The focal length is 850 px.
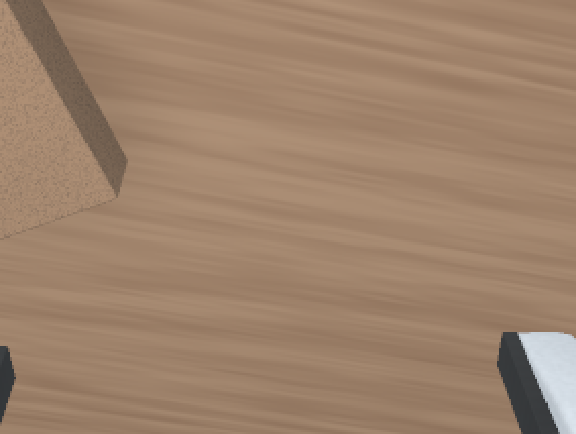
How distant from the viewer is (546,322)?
0.448 metres

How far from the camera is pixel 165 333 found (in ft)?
1.463

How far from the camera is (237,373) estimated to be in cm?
46.2

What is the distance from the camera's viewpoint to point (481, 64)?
0.374 m

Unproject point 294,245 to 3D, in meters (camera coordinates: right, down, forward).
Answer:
(0.003, 0.014, 0.420)

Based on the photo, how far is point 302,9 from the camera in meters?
0.360

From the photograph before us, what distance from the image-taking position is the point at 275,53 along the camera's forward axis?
1.212 feet

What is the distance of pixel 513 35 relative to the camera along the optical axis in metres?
0.368

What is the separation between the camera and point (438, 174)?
40.1cm

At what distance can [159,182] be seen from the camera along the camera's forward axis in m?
0.400
